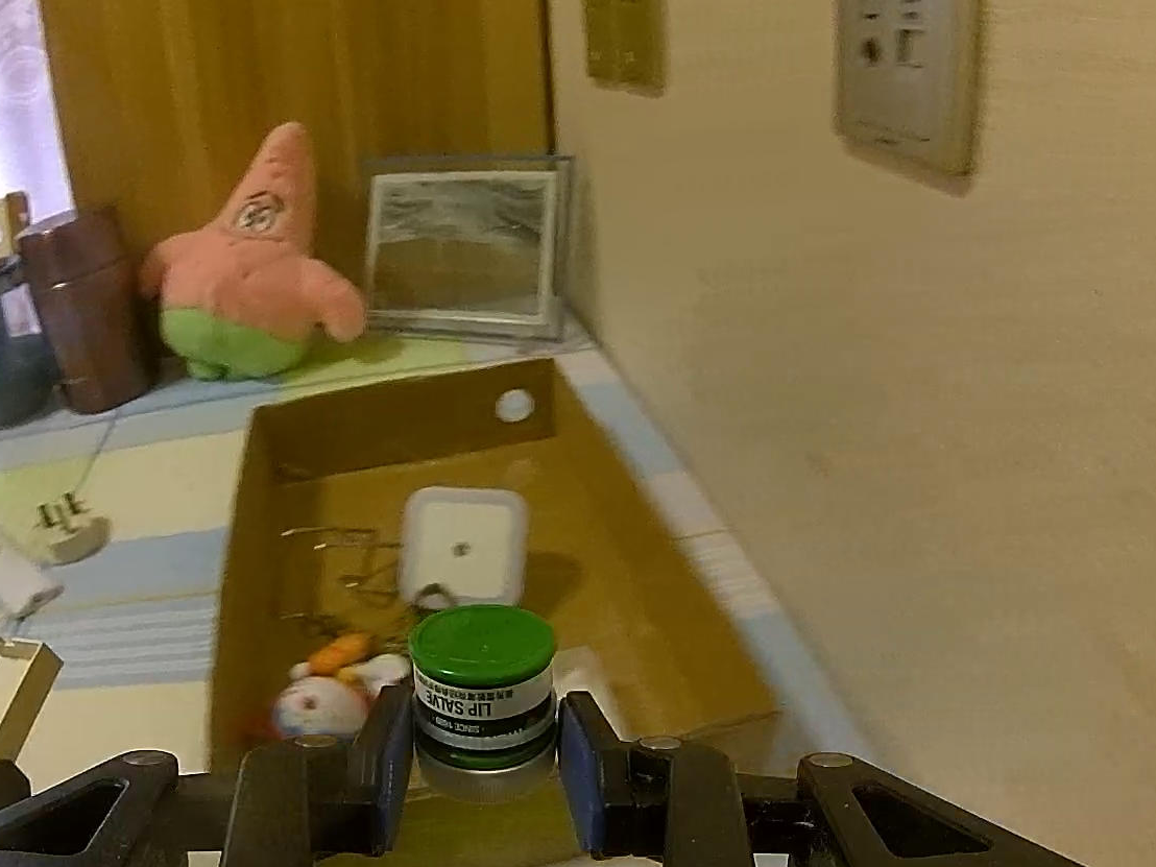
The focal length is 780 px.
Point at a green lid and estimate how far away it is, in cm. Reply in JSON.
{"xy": [466, 645], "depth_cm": 13.8}
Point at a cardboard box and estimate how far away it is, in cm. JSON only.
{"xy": [328, 461], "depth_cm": 55.4}
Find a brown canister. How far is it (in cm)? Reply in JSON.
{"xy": [78, 268], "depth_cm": 64.4}
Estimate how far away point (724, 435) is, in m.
0.474
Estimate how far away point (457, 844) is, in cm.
27.9
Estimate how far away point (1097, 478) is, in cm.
18.1
